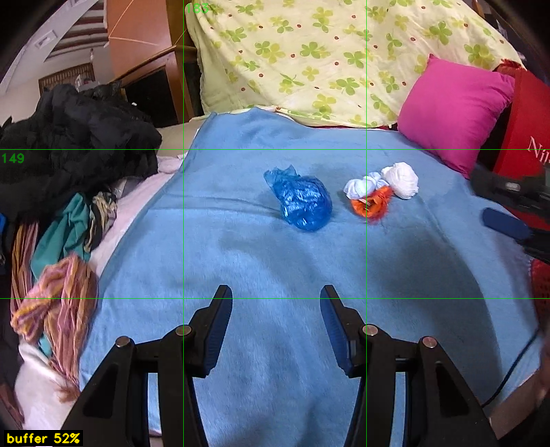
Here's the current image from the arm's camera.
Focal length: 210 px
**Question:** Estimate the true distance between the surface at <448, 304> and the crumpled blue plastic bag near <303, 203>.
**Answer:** Looks like 20.7 centimetres.

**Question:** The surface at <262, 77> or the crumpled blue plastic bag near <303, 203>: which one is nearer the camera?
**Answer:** The crumpled blue plastic bag near <303, 203> is closer to the camera.

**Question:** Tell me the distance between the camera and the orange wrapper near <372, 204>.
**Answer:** Approximately 26.6 centimetres.

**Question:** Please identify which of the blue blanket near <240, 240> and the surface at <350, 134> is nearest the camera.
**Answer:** Closer: the blue blanket near <240, 240>

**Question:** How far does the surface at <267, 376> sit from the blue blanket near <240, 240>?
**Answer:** My estimate is 16.8 centimetres.

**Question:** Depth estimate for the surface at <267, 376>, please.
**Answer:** Maybe 15.2 centimetres.

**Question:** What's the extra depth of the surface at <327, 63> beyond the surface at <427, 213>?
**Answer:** The surface at <327, 63> is 41.6 centimetres farther back.

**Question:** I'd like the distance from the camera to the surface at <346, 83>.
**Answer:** Roughly 69.4 centimetres from the viewpoint.

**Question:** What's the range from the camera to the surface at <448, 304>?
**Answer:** Close to 15.9 centimetres.

